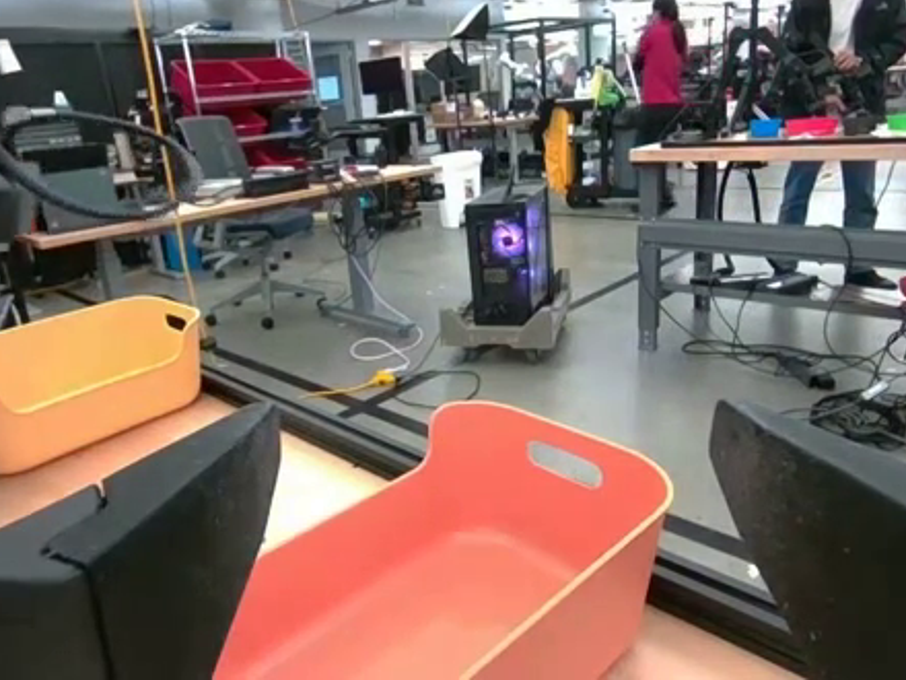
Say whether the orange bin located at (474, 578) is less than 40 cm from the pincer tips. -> yes
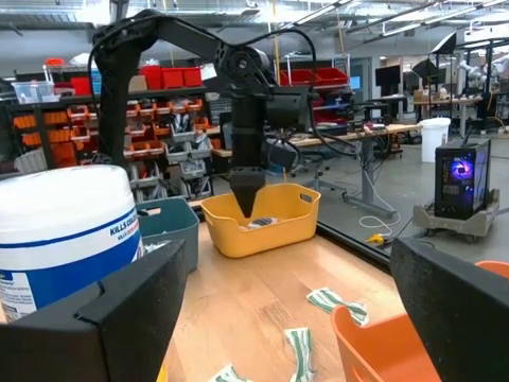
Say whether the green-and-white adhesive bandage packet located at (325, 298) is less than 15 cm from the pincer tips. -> no
